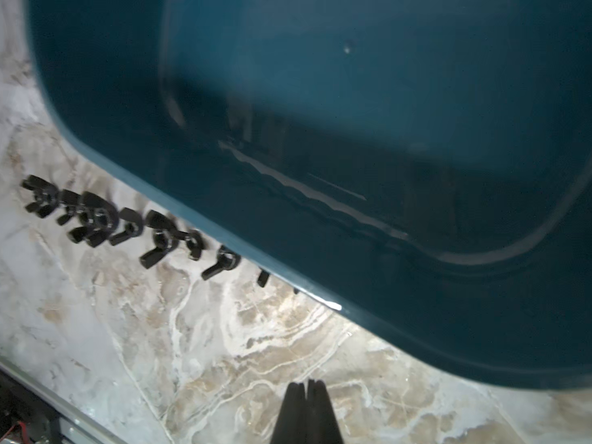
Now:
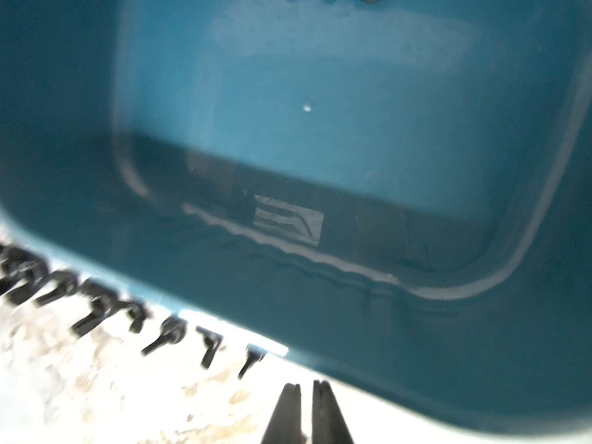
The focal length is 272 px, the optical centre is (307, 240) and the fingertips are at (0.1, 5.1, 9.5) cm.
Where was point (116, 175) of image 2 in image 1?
[159, 108]
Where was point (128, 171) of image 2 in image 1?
[170, 105]
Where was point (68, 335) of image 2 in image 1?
[138, 275]
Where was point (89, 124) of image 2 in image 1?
[138, 63]
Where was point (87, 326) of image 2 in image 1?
[152, 258]
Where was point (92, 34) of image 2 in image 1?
out of view
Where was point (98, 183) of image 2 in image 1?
[143, 113]
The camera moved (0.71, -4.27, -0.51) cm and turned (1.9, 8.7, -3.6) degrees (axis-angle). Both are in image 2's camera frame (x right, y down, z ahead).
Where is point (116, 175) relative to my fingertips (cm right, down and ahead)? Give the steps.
Match in image 1: (159, 108)
Lens distortion: small
Without the rotation = (159, 108) rotated by (-1.9, -8.7, 3.6) degrees = (113, 95)
Parallax in y = 95 − 175 = -80 px
Pixels from centre = 95 − 240 = -145 px
Depth = (focal length × move down − pixels from centre × move ahead) ÷ parallax = (272 × (-4.27) − (-145) × (-0.51)) ÷ (-80) = (-1161.44 − 73.95) ÷ (-80) = -1235.39 ÷ (-80) = 15.4 cm
Right of the camera ≈ -10.8 cm
Down from the camera ≈ -3.4 cm
From the fingertips = (right, down, depth) − fingertips = (-10.8, -3.4, 15.4) − (0.1, 5.1, 9.5) = (-10.9, -8.5, 5.9) cm
If I closed now, would that point be between the fingertips? no
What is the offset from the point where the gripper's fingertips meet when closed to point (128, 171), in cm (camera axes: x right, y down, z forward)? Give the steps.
Match in image 1: (170, 105)
Lens distortion: small
Without the rotation = (170, 105) rotated by (-1.9, -8.7, 3.6) degrees = (126, 94)
Parallax in y = 94 − 171 = -77 px
Pixels from centre = 94 − 240 = -146 px
Depth = (focal length × move down − pixels from centre × move ahead) ÷ parallax = (272 × (-4.27) − (-146) × (-0.51)) ÷ (-77) = (-1161.44 − 74.46) ÷ (-77) = -1235.9 ÷ (-77) = 16.1 cm
Right of the camera ≈ -10.6 cm
Down from the camera ≈ -3.8 cm
From the fingertips = (right, down, depth) − fingertips = (-10.6, -3.8, 16.1) − (0.1, 5.1, 9.5) = (-10.7, -8.9, 6.6) cm
If I closed now, would that point be between the fingertips? no
